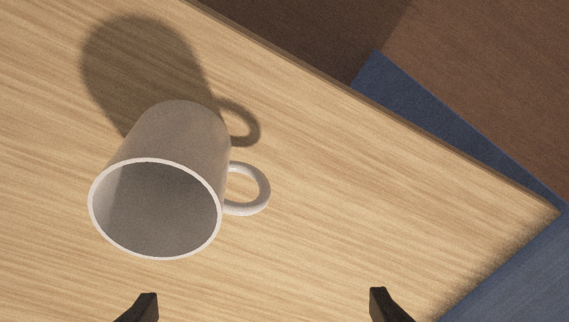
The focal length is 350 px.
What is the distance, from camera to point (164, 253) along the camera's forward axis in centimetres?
26.2

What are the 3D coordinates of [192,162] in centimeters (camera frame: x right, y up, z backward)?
(-6.0, -0.1, -23.0)

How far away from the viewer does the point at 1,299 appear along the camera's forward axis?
41.1cm

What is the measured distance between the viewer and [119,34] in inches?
10.74

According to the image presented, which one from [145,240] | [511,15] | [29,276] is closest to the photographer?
[145,240]

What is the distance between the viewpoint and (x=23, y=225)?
1.177 feet

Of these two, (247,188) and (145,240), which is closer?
(145,240)

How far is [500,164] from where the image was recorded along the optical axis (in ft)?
1.626

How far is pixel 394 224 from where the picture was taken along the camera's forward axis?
0.390m

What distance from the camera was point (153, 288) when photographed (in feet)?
1.367

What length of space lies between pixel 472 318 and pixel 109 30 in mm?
504

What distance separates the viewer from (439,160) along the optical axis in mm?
351

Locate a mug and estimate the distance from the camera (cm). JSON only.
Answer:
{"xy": [167, 194], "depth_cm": 32.2}

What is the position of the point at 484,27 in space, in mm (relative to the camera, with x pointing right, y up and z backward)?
(590, 396, -1042)

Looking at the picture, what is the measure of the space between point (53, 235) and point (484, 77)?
120.6 cm

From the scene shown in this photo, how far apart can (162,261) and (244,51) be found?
0.254m

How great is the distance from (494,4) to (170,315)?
113.8 centimetres

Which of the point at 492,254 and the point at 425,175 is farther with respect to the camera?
the point at 492,254
